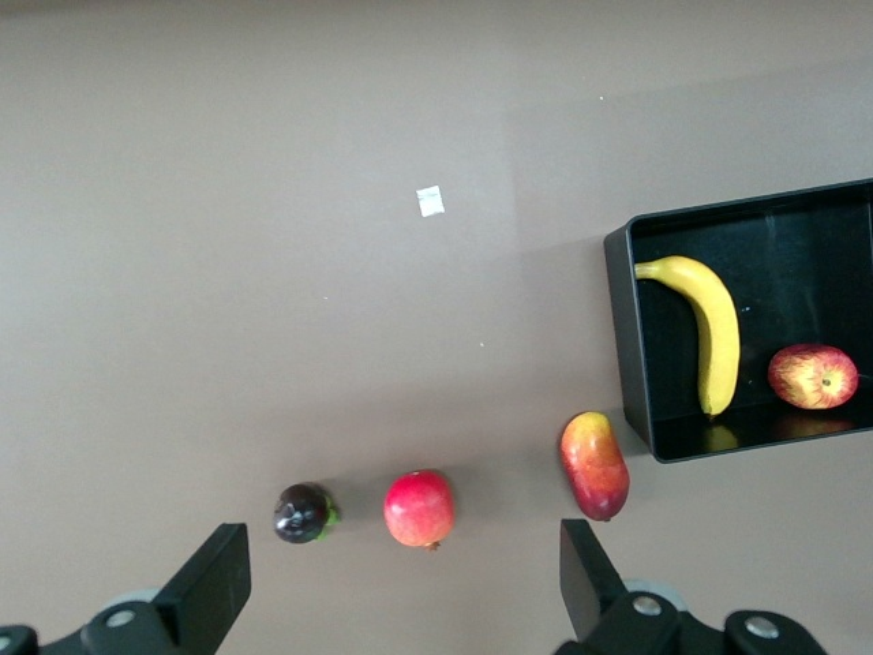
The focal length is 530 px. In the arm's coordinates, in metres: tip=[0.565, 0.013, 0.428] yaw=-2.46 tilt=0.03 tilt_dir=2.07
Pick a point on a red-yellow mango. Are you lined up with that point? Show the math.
Red-yellow mango: at (595, 466)
Spot straight below the gripper: (433, 344)
Gap right in the picture ~ 0.170 m
Gap up in the picture ~ -0.125 m
Picture right, in the arm's axes = (cos(yaw), sin(yaw)) = (cos(-2.46), sin(-2.46)) = (-0.777, -0.630)
Picture up, in the arm's axes = (-sin(yaw), cos(yaw)) = (0.630, -0.777)
Move = gap right * picture right + gap up * picture up = 0.170 * (-0.777, -0.630) + (-0.125) * (0.630, -0.777) = (-0.211, -0.010) m
Target = tip + move = (0.565, 0.013) + (-0.211, -0.010) = (0.354, 0.003) m
Distance to move = sqrt((-0.211)**2 + (-0.010)**2) = 0.211 m
Lined up (within 0.02 m)? 0.211 >= 0.02, so no
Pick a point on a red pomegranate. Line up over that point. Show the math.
Red pomegranate: at (420, 508)
Spot straight below the gripper: (433, 344)
Gap right in the picture ~ -0.016 m
Gap up in the picture ~ -0.164 m
Picture right, in the arm's axes = (cos(yaw), sin(yaw)) = (cos(-2.46), sin(-2.46)) = (-0.777, -0.630)
Picture up, in the arm's axes = (-sin(yaw), cos(yaw)) = (0.630, -0.777)
Move = gap right * picture right + gap up * picture up = -0.016 * (-0.777, -0.630) + (-0.164) * (0.630, -0.777) = (-0.091, 0.138) m
Target = tip + move = (0.565, 0.013) + (-0.091, 0.138) = (0.474, 0.151) m
Distance to move = sqrt((-0.091)**2 + 0.138**2) = 0.165 m
Lined up before the move (within 0.02 m)? 0.165 >= 0.02, so no
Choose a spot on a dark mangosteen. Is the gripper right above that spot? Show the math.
Dark mangosteen: at (303, 515)
Spot straight below the gripper: (433, 344)
Gap right in the picture ~ -0.141 m
Gap up in the picture ~ -0.174 m
Picture right, in the arm's axes = (cos(yaw), sin(yaw)) = (cos(-2.46), sin(-2.46)) = (-0.777, -0.630)
Picture up, in the arm's axes = (-sin(yaw), cos(yaw)) = (0.630, -0.777)
Move = gap right * picture right + gap up * picture up = -0.141 * (-0.777, -0.630) + (-0.174) * (0.630, -0.777) = (0.000, 0.224) m
Target = tip + move = (0.565, 0.013) + (0.000, 0.224) = (0.565, 0.237) m
Distance to move = sqrt(0.000**2 + 0.224**2) = 0.224 m
Lined up (within 0.02 m)? 0.224 >= 0.02, so no
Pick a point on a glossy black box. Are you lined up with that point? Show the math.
Glossy black box: at (630, 328)
Spot straight below the gripper: (433, 344)
Gap right in the picture ~ 0.197 m
Gap up in the picture ~ 0.023 m
Picture right, in the arm's axes = (cos(yaw), sin(yaw)) = (cos(-2.46), sin(-2.46)) = (-0.777, -0.630)
Picture up, in the arm's axes = (-sin(yaw), cos(yaw)) = (0.630, -0.777)
Move = gap right * picture right + gap up * picture up = 0.197 * (-0.777, -0.630) + 0.023 * (0.630, -0.777) = (-0.139, -0.142) m
Target = tip + move = (0.565, 0.013) + (-0.139, -0.142) = (0.426, -0.129) m
Distance to move = sqrt((-0.139)**2 + (-0.142)**2) = 0.199 m
Lined up (within 0.02 m)? 0.199 >= 0.02, so no
